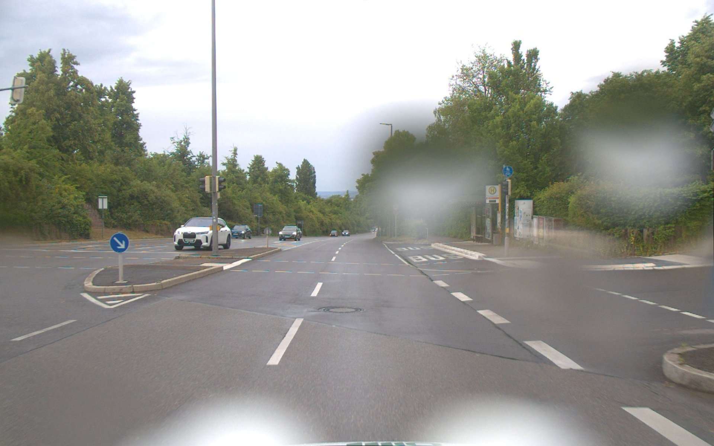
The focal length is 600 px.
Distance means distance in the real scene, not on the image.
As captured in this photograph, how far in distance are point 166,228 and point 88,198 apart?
25.2 feet

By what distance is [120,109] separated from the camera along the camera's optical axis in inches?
3043

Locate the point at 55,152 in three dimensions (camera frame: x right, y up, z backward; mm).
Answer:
(-20183, 4210, -39442)

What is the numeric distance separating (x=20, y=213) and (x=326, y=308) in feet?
95.3

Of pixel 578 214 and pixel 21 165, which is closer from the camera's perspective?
pixel 578 214

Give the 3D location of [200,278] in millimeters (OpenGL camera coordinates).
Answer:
(-4304, -1498, -15969)

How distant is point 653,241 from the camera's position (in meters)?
19.5

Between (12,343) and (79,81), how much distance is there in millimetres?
43012

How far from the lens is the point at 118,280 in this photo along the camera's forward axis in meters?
13.2

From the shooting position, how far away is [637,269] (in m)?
16.4

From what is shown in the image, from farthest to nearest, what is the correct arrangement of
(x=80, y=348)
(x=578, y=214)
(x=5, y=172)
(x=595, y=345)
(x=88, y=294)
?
(x=5, y=172) > (x=578, y=214) > (x=88, y=294) > (x=595, y=345) > (x=80, y=348)

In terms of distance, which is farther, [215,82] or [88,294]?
[215,82]

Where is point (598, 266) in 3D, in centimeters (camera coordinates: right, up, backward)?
(685, -131, -1742)

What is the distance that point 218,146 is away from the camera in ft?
78.9

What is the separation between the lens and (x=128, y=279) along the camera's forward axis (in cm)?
1338

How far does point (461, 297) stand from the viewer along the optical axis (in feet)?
42.9

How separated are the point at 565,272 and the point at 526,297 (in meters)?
5.06

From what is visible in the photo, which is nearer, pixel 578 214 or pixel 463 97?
pixel 578 214

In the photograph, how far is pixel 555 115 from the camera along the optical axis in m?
40.2

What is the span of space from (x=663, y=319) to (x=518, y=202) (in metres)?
22.6

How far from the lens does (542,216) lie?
2686 cm

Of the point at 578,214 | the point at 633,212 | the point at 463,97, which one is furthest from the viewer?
the point at 463,97

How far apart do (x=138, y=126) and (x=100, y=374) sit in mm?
79262
